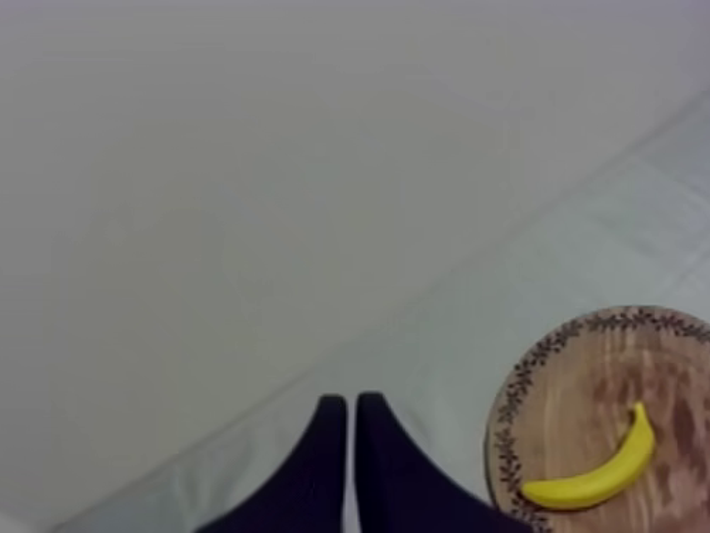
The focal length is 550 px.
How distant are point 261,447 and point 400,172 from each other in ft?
1.214

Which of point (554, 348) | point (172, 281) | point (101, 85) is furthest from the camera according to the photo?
point (554, 348)

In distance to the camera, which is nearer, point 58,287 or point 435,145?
point 58,287

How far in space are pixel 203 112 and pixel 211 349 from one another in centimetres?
25.2

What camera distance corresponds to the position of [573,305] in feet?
2.062

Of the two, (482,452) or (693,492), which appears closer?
(693,492)

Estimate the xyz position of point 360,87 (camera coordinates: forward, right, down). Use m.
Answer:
(0.496, 0.006, -0.168)

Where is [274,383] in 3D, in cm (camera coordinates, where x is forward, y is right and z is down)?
(64.4, -9.6, 14.0)

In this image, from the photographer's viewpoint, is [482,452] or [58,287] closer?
[58,287]

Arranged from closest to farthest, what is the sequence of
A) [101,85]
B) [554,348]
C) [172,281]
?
[101,85] → [172,281] → [554,348]

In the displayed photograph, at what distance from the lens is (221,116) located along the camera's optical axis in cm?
46.1

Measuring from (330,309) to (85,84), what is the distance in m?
0.362

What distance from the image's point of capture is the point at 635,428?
0.491 m

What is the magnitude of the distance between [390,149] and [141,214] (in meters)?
0.250

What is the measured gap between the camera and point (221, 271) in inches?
20.58

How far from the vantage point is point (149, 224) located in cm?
48.3

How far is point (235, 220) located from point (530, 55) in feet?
1.197

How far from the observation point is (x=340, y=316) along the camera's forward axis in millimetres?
646

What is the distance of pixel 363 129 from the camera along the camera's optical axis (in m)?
0.517

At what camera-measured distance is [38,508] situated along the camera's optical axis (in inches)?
21.64

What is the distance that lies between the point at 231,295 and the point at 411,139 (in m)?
0.241

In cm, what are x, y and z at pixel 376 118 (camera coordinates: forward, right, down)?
(51.7, 2.1, -14.3)

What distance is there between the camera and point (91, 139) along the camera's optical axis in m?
0.415
